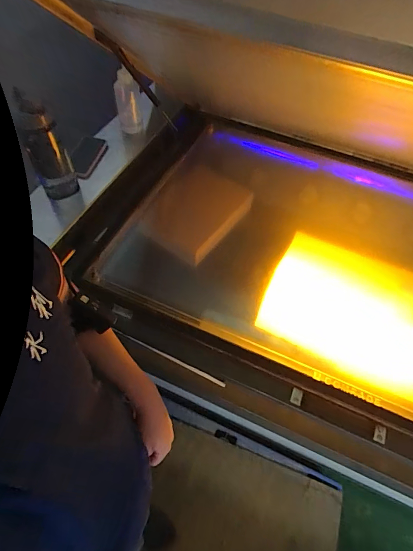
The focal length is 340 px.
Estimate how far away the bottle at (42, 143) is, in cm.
82.0
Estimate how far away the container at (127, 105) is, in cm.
100.7
